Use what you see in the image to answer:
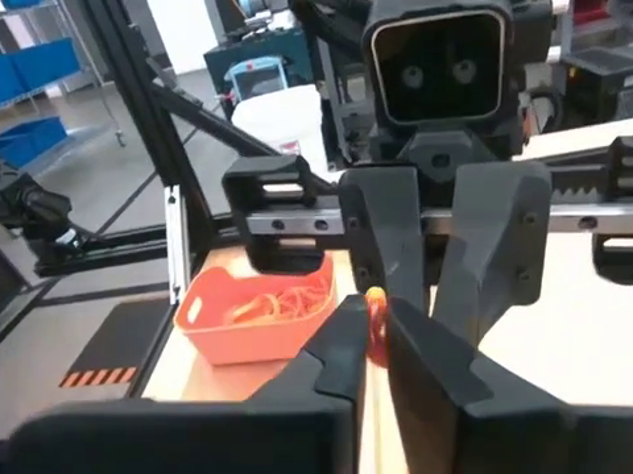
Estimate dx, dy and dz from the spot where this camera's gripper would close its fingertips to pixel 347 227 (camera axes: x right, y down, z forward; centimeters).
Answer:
(-0.4, -2.3, 5.6)

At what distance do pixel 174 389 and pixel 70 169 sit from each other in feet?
13.290

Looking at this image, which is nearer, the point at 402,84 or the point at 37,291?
the point at 402,84

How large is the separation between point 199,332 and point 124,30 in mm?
331

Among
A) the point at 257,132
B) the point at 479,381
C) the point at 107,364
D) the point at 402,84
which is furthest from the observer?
the point at 257,132

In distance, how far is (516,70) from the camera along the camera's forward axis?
0.495ft

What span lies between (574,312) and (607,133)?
15.67 inches

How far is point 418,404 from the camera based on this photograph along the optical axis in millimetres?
77

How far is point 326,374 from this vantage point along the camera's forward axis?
65mm

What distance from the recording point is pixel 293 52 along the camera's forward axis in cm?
243.4

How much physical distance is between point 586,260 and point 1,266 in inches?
99.55

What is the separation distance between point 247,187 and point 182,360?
31.7 cm

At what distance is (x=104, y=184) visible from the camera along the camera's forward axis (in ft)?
10.848

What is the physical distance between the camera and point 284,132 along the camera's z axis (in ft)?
6.760

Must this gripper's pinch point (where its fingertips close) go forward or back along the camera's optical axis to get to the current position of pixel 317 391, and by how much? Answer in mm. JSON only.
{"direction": "back", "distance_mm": 48}

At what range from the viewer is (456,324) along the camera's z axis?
0.380ft

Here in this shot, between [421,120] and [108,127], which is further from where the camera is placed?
[108,127]

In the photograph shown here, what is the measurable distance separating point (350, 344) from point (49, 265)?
702 millimetres

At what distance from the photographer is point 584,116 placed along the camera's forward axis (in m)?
1.929

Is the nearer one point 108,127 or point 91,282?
point 91,282

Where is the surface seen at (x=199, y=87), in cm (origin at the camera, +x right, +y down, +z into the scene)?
(-105.8, -136.3, 395.5)

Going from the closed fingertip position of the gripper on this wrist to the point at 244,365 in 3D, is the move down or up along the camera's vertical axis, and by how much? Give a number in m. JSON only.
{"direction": "down", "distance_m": 0.106}

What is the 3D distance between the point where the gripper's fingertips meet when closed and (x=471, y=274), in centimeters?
3.5

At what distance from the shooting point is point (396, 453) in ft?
1.018

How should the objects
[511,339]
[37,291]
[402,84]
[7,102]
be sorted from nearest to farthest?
[402,84]
[511,339]
[37,291]
[7,102]

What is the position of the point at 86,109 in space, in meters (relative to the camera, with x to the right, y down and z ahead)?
(-2.340, -1.297, 4.462)

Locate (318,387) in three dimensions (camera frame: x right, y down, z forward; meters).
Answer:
(0.000, 0.022, 0.062)
